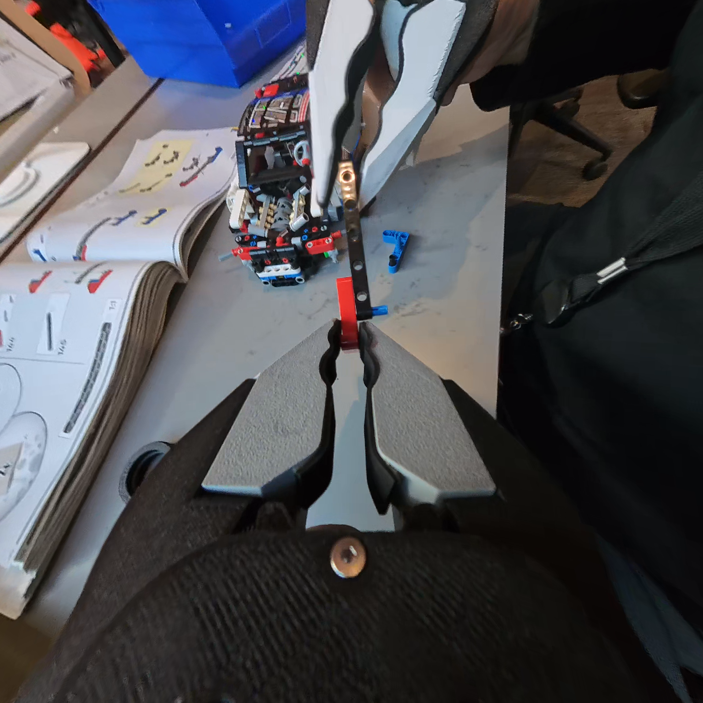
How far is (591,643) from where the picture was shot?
0.136 ft

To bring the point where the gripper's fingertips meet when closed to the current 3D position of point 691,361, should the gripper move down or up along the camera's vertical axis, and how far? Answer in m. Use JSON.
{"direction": "down", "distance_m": 0.020}

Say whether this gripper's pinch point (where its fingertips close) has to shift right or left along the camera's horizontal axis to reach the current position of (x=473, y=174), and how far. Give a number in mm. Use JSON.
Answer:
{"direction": "right", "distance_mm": 117}

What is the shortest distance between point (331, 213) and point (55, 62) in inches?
18.82

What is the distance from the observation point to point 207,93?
0.48 metres

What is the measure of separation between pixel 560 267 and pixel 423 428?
0.21 meters

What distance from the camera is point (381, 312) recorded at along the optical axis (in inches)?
5.99

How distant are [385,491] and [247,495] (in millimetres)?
33

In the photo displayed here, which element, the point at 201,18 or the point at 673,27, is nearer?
the point at 673,27

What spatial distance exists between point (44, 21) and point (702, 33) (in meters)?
2.76

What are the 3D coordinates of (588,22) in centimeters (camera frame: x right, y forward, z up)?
(16.9, 21.0, 23.4)

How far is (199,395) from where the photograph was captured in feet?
0.77

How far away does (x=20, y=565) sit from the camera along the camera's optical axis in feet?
0.59

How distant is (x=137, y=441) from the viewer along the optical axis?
0.742 ft

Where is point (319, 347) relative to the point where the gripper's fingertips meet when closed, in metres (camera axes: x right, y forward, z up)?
(-0.012, -0.042, -0.013)

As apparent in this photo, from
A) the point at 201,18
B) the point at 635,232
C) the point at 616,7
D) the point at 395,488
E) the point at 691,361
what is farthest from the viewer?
the point at 201,18

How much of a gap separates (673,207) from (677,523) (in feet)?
0.55

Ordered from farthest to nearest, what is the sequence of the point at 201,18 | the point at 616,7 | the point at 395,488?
the point at 201,18
the point at 616,7
the point at 395,488

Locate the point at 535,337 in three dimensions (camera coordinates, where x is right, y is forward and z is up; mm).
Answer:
(138, 221, 10)

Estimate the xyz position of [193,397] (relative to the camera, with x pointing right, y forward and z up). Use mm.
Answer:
(-126, 234, -36)

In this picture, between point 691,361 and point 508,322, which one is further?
point 508,322

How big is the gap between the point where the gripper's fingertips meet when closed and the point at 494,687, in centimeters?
13.0

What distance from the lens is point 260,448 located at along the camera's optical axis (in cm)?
7.3

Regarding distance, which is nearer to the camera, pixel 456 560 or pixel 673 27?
pixel 456 560

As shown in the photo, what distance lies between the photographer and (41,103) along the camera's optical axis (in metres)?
0.37

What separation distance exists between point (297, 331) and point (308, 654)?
0.21m

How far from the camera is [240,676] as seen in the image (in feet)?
0.13
